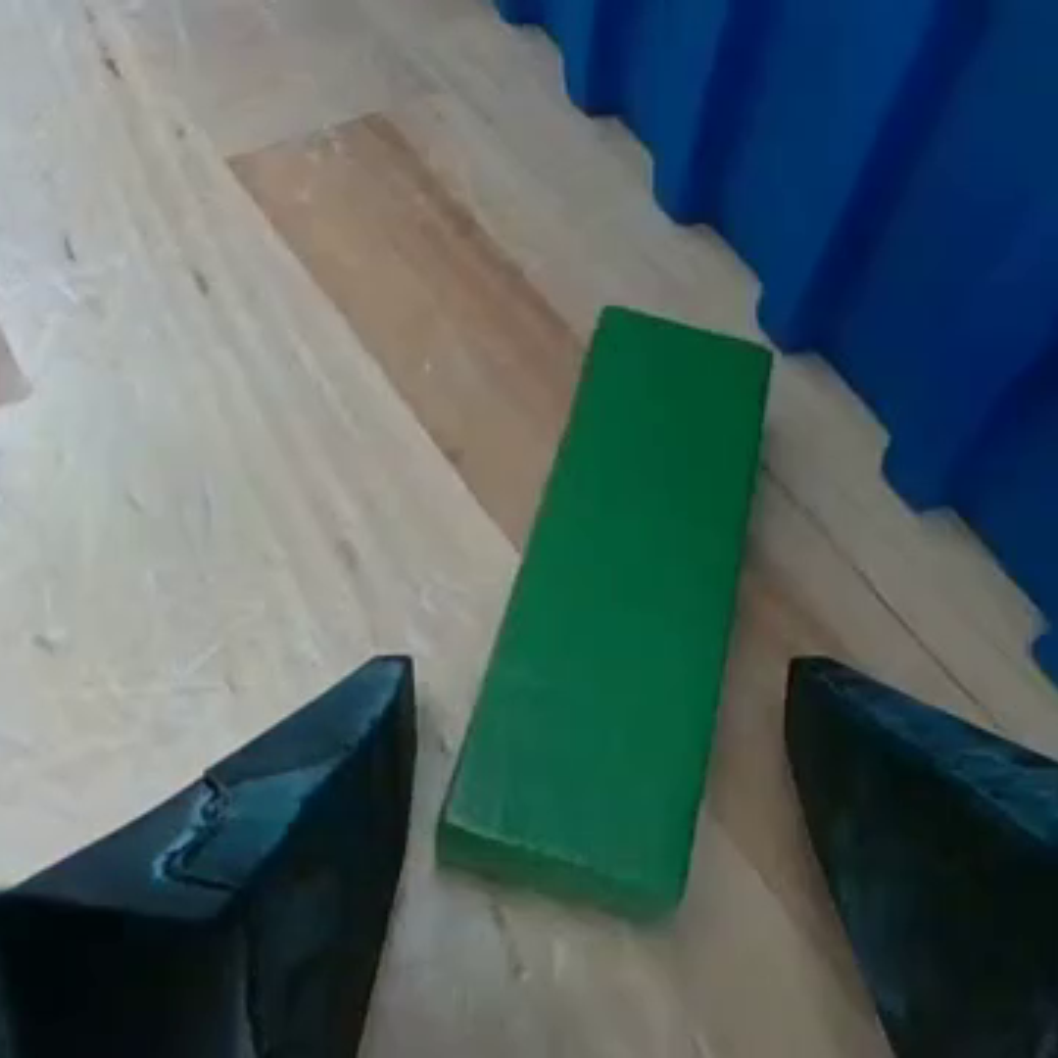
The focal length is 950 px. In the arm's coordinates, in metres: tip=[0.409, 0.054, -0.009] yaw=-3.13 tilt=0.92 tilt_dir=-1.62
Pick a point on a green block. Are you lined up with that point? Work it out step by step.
Green block: at (609, 601)
Going straight down, the gripper lands at: (608, 693)
Offset right in the picture ≈ -0.001 m
Offset up in the picture ≈ 0.008 m
Picture right, in the arm's axes = (cos(yaw), sin(yaw)) = (cos(-3.13), sin(-3.13)) = (-1.000, -0.012)
Picture up, in the arm's axes = (-sin(yaw), cos(yaw)) = (0.012, -1.000)
Move = offset right × picture right + offset up × picture up = -0.001 × (-1.000, -0.012) + 0.008 × (0.012, -1.000) = (0.001, -0.008) m
Target = tip + move = (0.409, 0.054) + (0.001, -0.008) = (0.410, 0.046) m
Length of the move = √(0.001² + (-0.008)²) = 0.008 m
Lined up (within 0.02 m)? 0.008 < 0.02, so yes
